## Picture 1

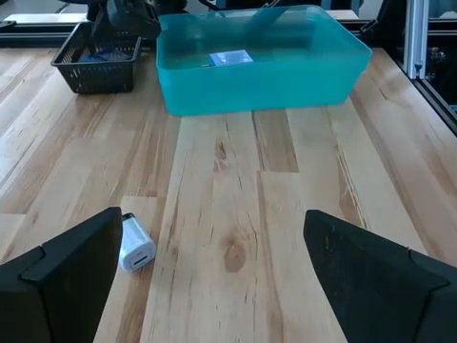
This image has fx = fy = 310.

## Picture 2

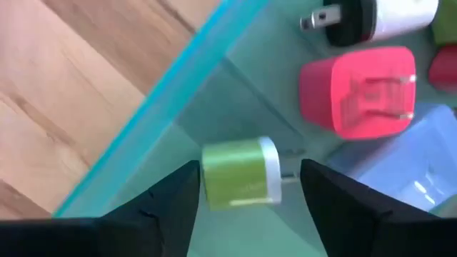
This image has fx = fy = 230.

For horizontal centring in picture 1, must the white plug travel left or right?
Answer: right
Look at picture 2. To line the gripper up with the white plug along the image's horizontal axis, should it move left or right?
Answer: right
